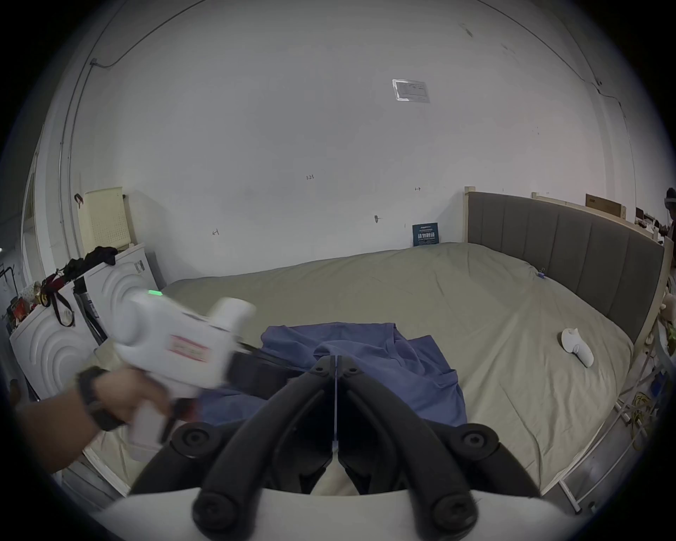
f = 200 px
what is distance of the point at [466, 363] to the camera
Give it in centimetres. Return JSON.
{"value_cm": 34.2}
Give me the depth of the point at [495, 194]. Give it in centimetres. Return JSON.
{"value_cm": 76.5}
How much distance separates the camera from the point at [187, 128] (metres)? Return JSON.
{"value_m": 0.811}
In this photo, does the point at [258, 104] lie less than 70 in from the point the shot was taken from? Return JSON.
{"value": true}
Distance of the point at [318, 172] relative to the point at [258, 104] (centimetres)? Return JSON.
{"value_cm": 57.5}
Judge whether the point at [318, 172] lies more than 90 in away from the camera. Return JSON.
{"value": false}
